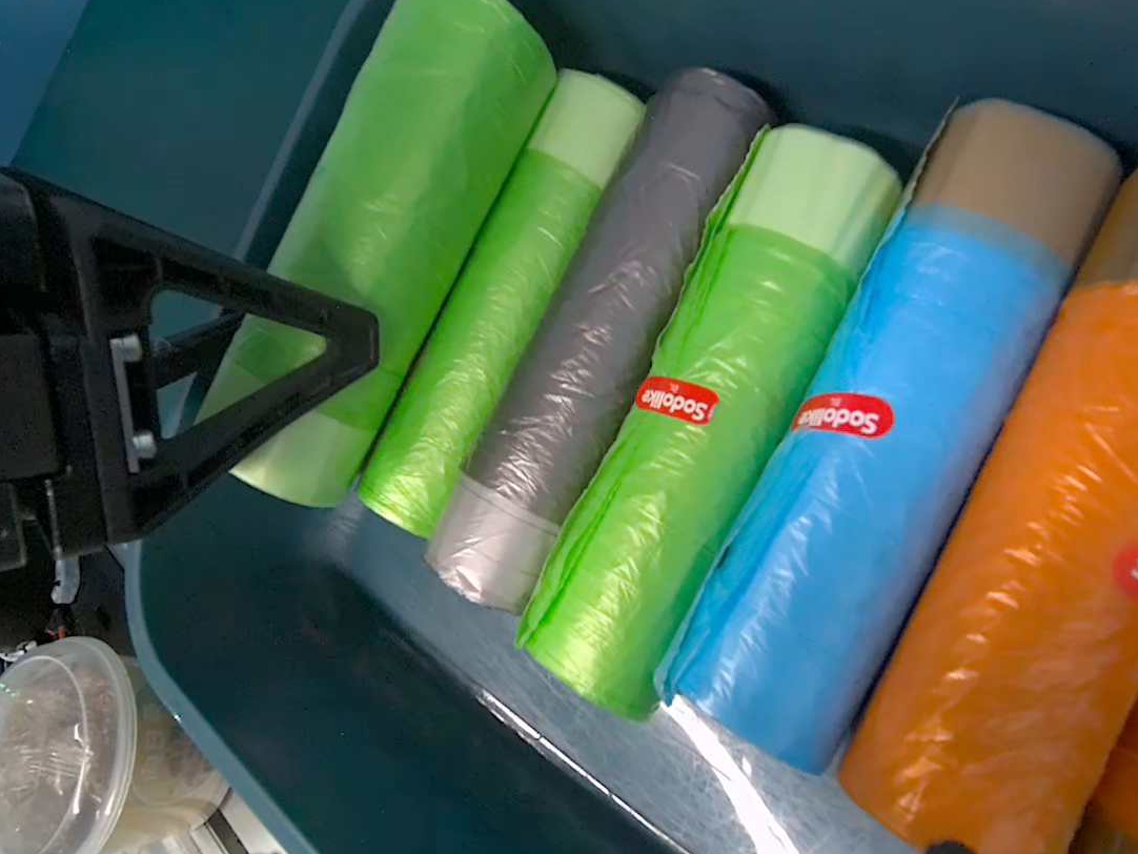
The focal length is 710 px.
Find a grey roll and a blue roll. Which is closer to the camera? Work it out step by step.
Grey roll: at (553, 427), depth: about 19.9 cm
Blue roll: at (834, 546), depth: about 16.0 cm
Comparison: 16.0 < 19.9
Closer to the camera: blue roll
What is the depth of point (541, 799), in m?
0.222
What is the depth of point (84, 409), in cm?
14.2
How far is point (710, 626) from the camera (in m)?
0.168
